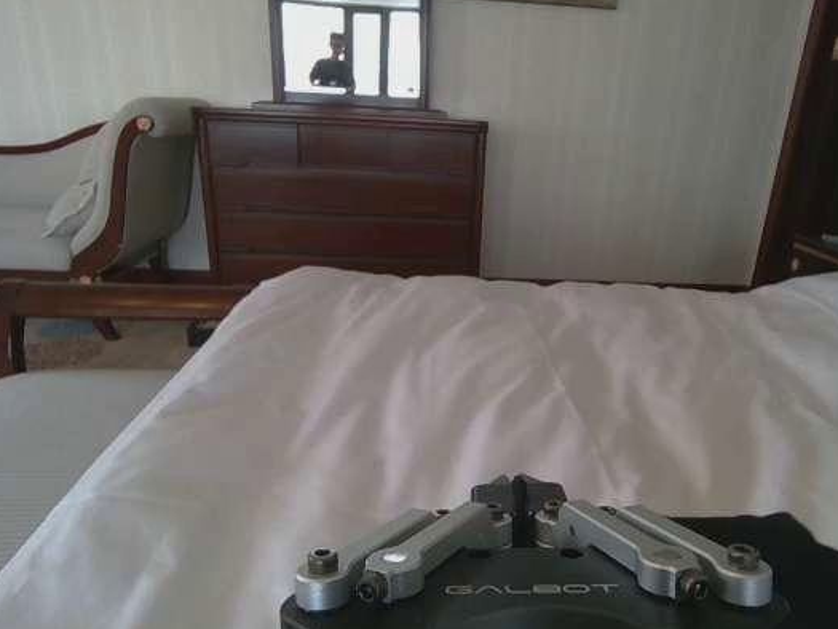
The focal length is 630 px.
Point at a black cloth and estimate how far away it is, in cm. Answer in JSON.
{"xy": [328, 71], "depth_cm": 284.3}
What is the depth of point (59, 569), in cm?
43.8
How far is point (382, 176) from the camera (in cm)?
259.0
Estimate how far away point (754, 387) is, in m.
0.84
